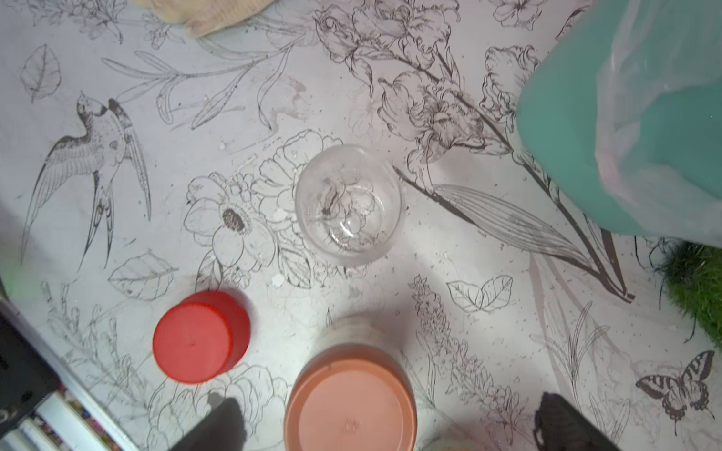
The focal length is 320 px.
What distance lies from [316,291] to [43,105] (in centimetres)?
29.1

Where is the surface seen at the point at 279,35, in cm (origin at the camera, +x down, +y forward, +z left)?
(-16.9, 32.2, 7.6)

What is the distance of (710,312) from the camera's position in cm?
27.5

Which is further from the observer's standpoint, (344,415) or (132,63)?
(132,63)

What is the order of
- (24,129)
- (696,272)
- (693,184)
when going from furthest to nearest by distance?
1. (24,129)
2. (696,272)
3. (693,184)

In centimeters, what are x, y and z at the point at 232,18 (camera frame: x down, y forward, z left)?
(-17.7, 31.3, 11.6)

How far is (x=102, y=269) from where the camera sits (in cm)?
31.4

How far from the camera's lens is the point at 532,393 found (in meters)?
0.300

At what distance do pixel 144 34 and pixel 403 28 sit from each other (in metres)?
0.243

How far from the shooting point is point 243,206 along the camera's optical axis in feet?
1.032

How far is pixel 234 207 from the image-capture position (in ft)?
1.032

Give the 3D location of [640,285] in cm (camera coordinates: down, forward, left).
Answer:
(5.8, 30.4, -29.0)

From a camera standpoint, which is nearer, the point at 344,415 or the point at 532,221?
the point at 344,415

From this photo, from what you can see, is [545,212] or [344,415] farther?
[545,212]

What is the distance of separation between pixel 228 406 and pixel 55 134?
0.352 metres

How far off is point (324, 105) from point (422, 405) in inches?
11.27

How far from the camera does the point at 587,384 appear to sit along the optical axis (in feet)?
0.983

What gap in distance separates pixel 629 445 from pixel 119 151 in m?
0.561

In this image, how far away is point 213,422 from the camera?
0.085 meters

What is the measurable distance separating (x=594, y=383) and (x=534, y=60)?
1.025 feet

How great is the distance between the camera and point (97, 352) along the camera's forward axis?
0.310m

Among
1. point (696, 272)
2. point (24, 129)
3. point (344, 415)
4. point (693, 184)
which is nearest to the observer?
point (693, 184)

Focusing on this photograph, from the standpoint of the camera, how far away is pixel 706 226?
16.1cm
